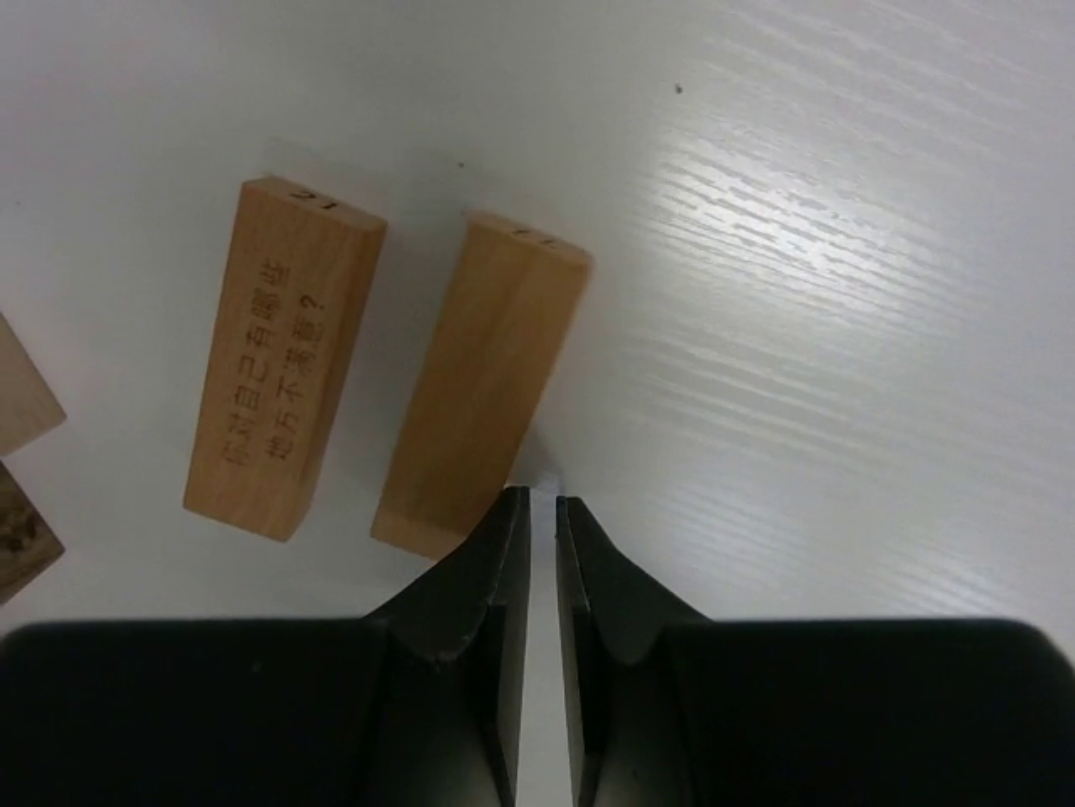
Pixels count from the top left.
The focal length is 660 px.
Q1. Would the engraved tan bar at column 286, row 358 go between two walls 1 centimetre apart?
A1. no

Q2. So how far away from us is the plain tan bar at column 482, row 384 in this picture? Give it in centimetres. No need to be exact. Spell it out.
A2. thirteen centimetres

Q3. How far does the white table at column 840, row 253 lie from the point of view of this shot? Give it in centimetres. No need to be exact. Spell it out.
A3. thirteen centimetres

